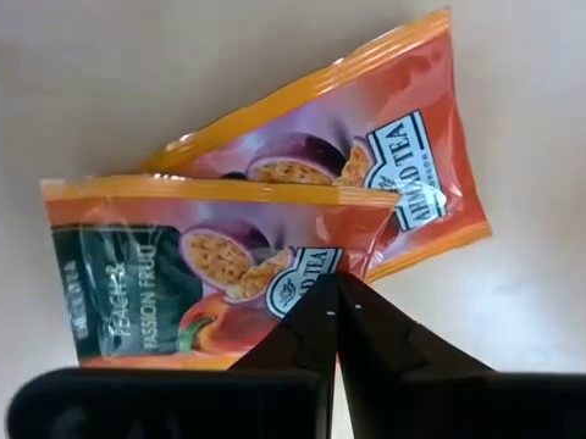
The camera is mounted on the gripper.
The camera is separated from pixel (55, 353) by 110 millimetres.
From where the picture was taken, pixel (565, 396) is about 35 millimetres away.
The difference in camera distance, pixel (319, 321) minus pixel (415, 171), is -22 millimetres.
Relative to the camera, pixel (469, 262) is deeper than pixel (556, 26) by 28 millimetres.
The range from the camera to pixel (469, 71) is 86 millimetres.
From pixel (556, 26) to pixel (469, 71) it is 20 millimetres.
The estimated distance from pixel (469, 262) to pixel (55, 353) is 119 millimetres.
